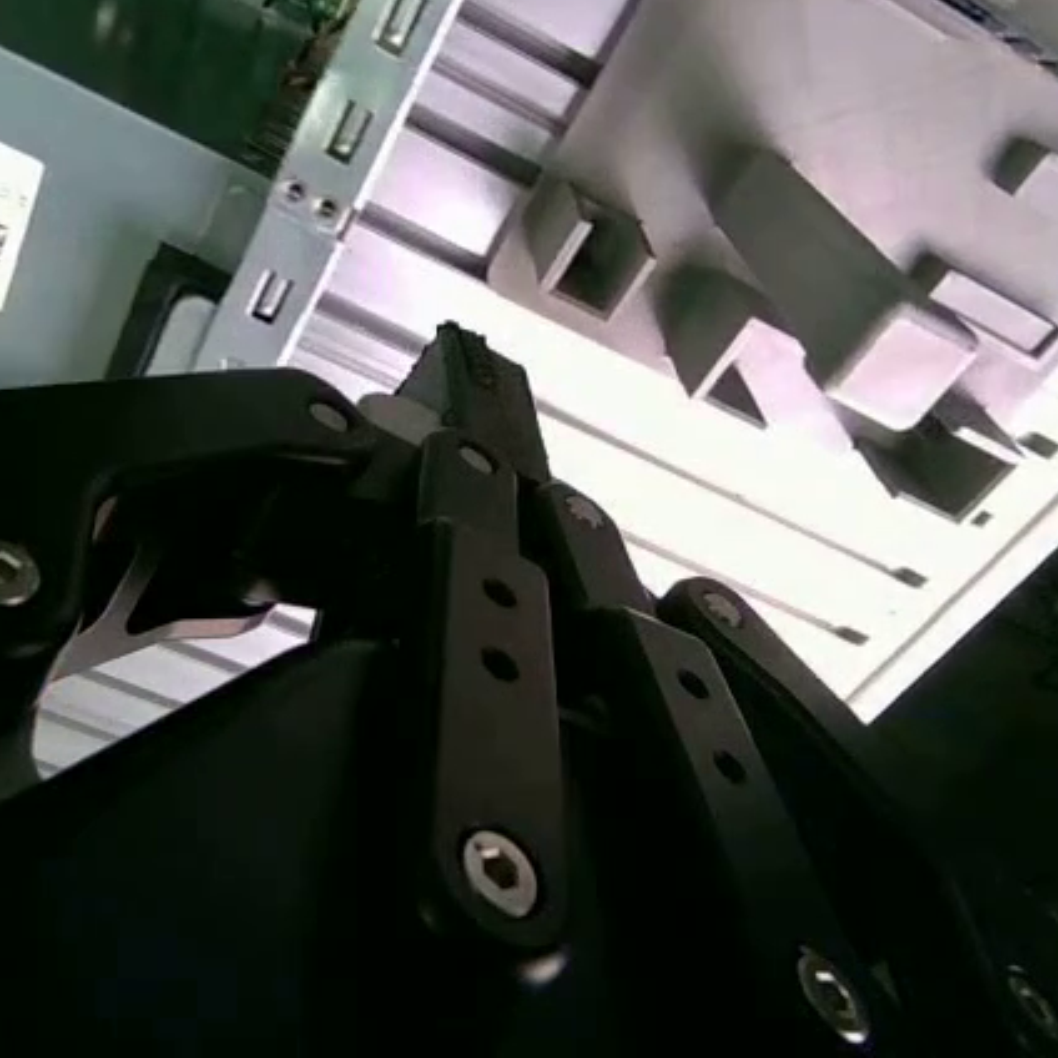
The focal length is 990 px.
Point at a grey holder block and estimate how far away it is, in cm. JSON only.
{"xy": [887, 353], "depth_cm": 23.0}
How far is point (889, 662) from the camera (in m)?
0.47
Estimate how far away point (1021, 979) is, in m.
0.08
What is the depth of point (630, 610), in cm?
10.6
